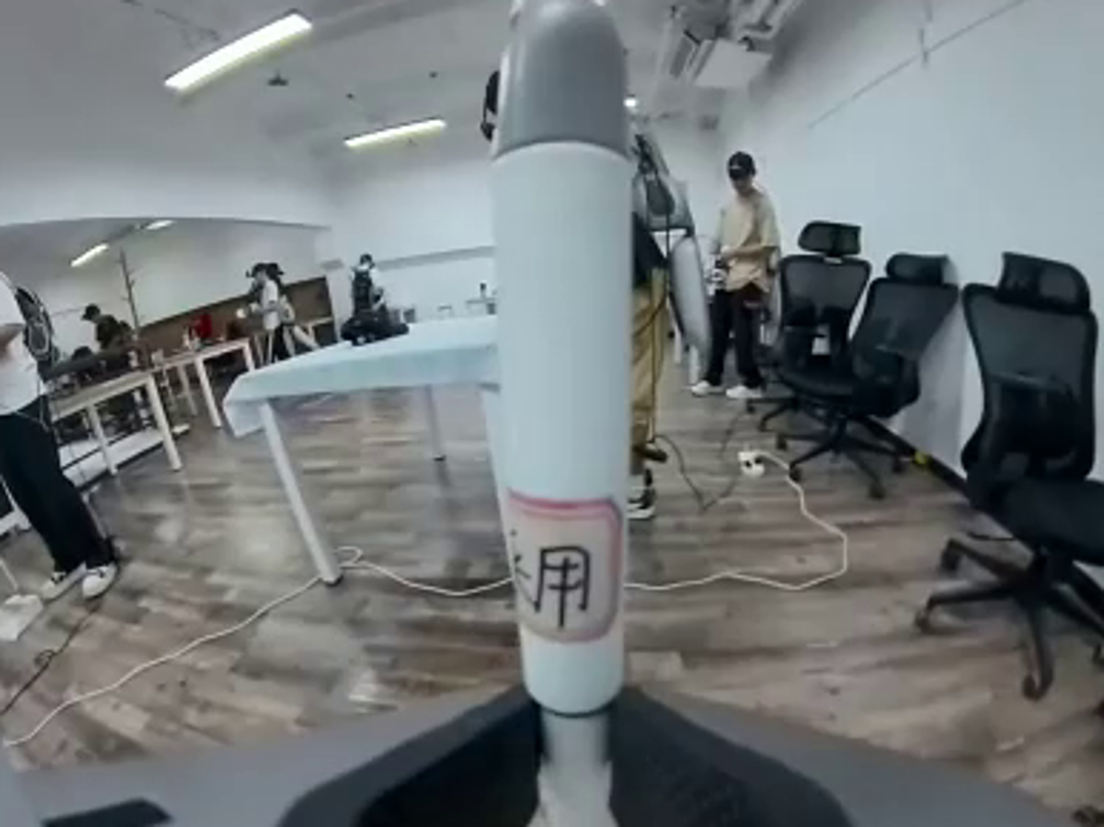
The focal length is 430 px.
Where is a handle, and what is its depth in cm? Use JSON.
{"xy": [556, 444], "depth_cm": 8.0}
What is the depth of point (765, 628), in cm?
110.4
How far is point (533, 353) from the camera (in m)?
0.08
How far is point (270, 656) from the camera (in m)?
1.05
